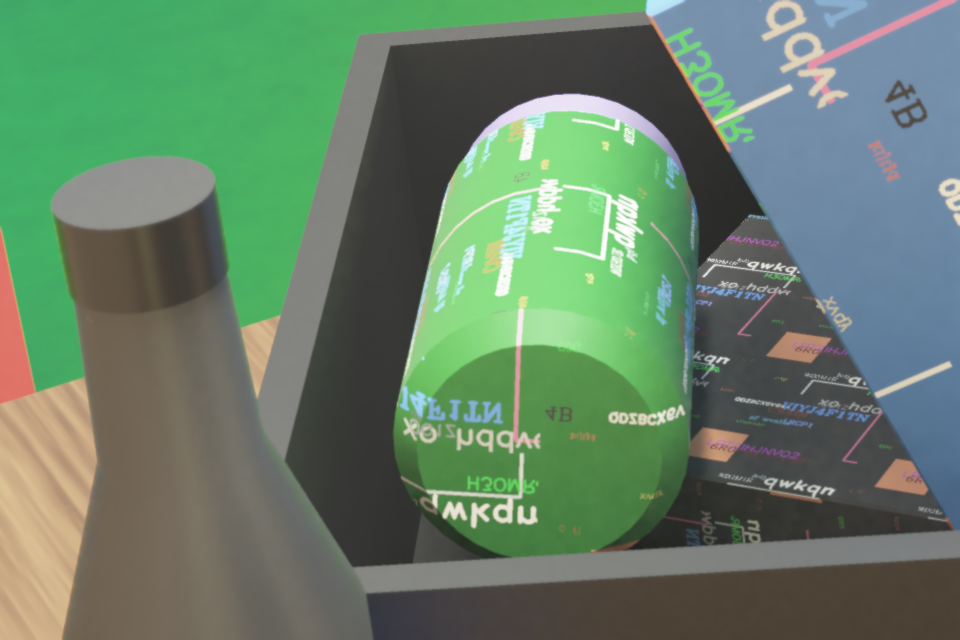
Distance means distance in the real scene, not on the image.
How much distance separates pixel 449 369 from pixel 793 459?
10.5cm

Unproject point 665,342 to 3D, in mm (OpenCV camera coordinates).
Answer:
(42, 5, 734)

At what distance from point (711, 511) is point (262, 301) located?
1936mm

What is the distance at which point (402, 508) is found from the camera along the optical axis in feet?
2.883

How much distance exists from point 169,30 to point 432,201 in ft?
7.758

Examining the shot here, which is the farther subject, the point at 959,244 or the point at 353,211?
the point at 353,211

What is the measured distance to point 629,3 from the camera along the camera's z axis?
318.6cm

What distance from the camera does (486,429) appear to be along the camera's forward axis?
0.724m

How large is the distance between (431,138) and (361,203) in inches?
3.51

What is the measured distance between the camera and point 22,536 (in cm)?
93.5

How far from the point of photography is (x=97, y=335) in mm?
581

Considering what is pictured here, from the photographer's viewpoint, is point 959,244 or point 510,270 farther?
point 510,270

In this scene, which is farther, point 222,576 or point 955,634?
point 955,634

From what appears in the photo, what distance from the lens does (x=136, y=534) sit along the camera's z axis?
23.39 inches

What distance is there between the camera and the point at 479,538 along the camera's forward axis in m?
0.737

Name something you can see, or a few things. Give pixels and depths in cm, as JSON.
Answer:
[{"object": "jar", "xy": [554, 337], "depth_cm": 71.5}]

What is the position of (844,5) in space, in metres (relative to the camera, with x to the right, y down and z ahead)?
(0.074, -0.064, 0.649)

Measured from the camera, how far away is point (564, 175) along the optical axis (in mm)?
784
